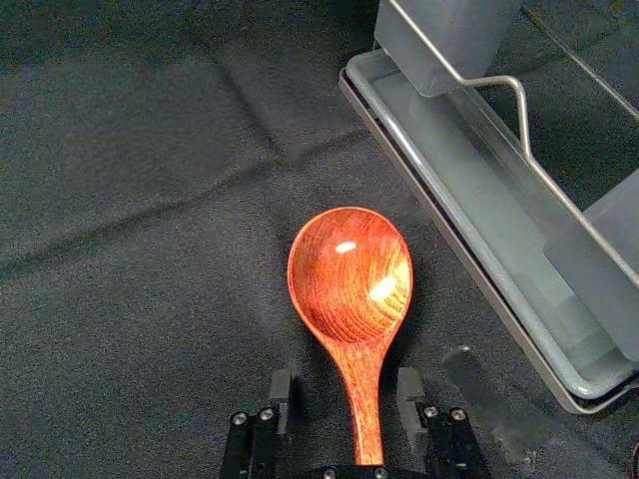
1. Quick check: how far is the spot at (404, 226) from the cloth at (131, 250)? (Unit: centimeters)
15.5 cm
